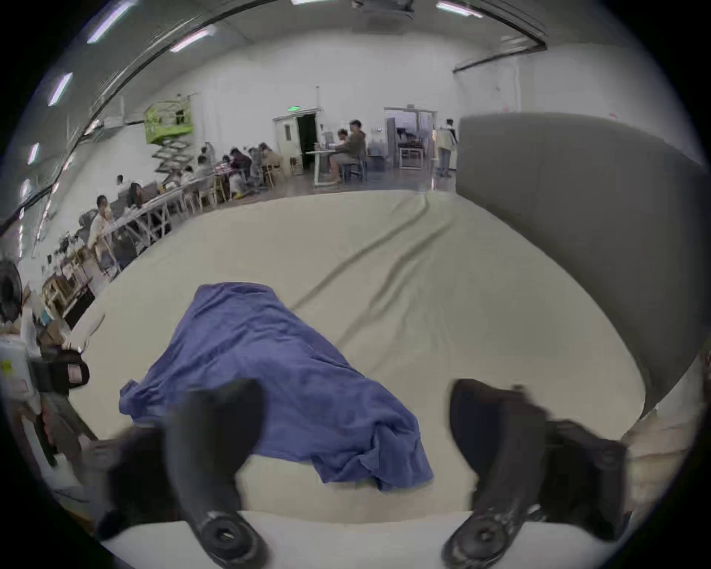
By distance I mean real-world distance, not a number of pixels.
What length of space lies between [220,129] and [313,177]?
156.85 inches

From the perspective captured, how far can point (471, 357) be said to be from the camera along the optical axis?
293 millimetres

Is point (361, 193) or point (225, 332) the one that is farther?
point (361, 193)

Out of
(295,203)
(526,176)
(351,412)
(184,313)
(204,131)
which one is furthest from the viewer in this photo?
(204,131)

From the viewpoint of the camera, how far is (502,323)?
337 millimetres

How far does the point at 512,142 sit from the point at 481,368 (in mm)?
871

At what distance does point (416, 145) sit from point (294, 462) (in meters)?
7.469

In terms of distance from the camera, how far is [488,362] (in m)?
0.280

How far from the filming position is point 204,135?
466.2 centimetres

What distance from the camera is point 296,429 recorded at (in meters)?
0.203

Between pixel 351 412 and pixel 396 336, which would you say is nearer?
pixel 351 412

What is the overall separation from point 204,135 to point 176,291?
7.996m

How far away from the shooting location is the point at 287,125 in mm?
5090

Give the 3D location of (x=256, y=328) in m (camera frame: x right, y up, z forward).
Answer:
(-0.178, -0.078, 0.346)

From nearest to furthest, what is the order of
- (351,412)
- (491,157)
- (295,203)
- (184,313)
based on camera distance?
(351,412), (184,313), (491,157), (295,203)

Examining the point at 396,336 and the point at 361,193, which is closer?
the point at 396,336

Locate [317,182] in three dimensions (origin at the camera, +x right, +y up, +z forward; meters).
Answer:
(-0.777, 2.097, 3.948)

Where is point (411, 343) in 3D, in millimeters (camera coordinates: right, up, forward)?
(91, -96, 326)

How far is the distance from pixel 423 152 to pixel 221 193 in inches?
237.90

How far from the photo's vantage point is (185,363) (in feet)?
0.944

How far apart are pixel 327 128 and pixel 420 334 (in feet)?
22.838

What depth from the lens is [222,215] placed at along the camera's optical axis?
3.598 ft

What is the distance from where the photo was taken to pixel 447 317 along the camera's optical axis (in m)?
0.366
